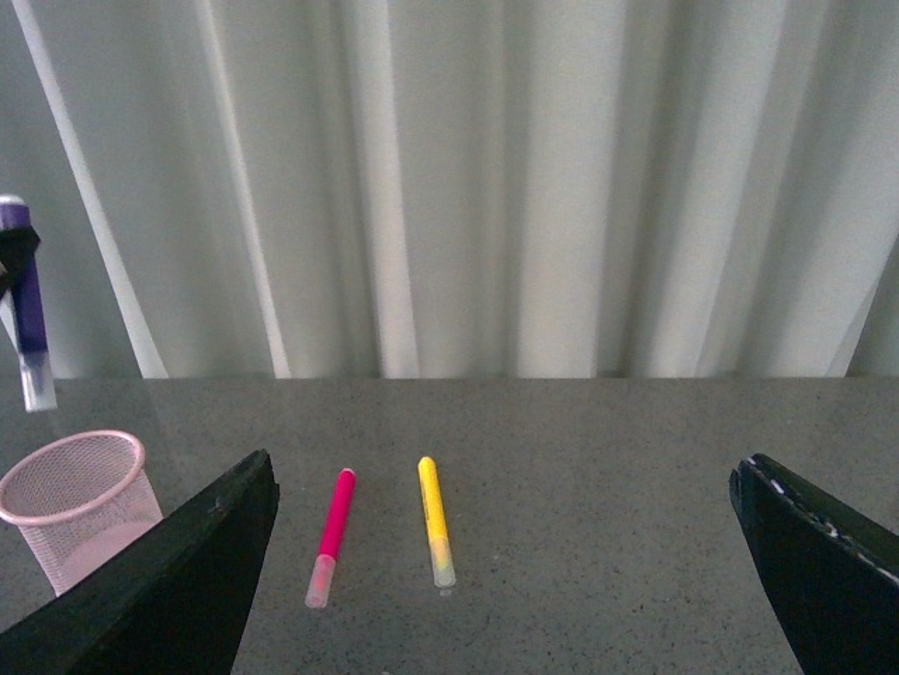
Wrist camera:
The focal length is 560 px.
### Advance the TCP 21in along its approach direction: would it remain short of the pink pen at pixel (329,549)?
no

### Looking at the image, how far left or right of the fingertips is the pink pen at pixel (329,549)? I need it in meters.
0.102 to the left

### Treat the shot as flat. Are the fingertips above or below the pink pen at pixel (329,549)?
above

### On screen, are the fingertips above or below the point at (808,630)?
above

